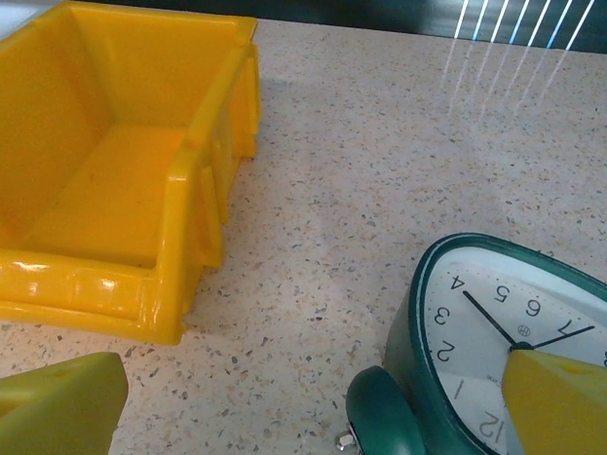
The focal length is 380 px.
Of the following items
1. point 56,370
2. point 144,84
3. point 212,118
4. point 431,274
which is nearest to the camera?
point 56,370

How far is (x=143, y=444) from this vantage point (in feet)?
0.481

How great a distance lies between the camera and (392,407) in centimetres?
11.5

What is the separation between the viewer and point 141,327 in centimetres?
14.3

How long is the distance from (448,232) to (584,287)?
0.092m

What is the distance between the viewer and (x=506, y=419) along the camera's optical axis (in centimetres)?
11.5

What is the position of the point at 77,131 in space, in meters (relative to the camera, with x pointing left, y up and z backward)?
(0.142, 0.060, -0.239)

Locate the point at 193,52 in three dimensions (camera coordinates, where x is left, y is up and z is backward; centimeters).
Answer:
(6.7, 10.7, -23.2)

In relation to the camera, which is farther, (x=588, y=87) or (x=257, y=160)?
(x=588, y=87)

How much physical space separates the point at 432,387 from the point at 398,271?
0.310 feet

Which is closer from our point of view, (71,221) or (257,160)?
(71,221)

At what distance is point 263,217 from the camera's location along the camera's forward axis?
8.89 inches

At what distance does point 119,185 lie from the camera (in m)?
0.236

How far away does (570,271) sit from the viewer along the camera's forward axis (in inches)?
5.17

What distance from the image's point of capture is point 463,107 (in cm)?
30.7

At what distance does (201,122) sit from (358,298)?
0.361 feet

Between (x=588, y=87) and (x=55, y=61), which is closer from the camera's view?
(x=55, y=61)

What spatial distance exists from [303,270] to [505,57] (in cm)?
31.7

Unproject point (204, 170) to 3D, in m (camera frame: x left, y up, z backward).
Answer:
(0.038, 0.022, -0.148)

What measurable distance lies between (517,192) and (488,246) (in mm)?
127

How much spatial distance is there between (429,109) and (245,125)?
0.508 feet

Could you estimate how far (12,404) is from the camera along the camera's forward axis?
0.072 metres

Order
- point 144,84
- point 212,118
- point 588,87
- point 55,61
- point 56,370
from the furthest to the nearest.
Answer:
point 588,87 > point 144,84 > point 55,61 > point 212,118 > point 56,370
